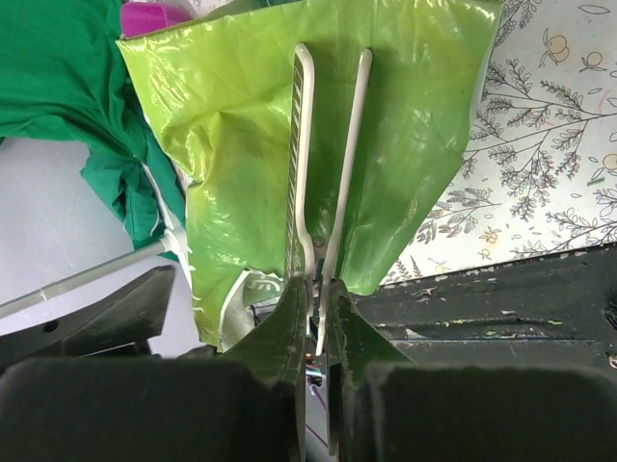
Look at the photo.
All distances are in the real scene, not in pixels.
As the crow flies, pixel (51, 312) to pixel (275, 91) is 819 mm.
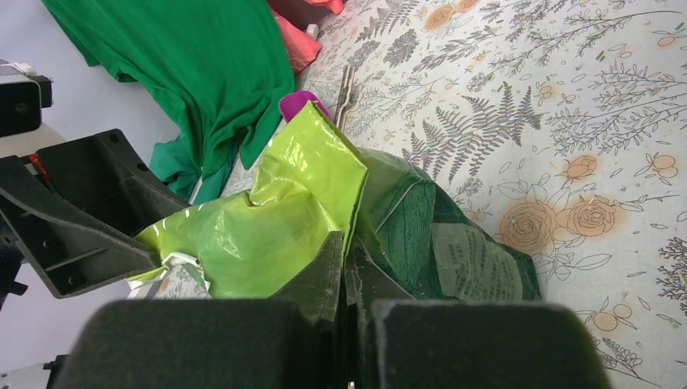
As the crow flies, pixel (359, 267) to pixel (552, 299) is 187 mm.
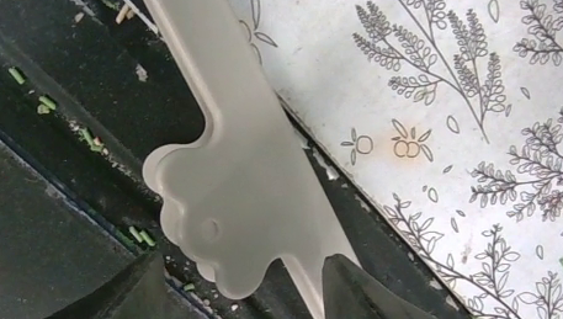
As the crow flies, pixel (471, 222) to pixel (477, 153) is 24 mm.
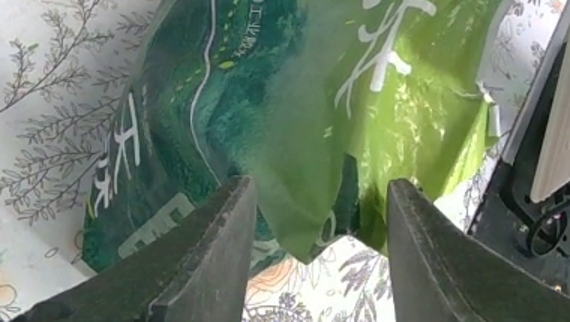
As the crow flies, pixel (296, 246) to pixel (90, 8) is 225 mm.
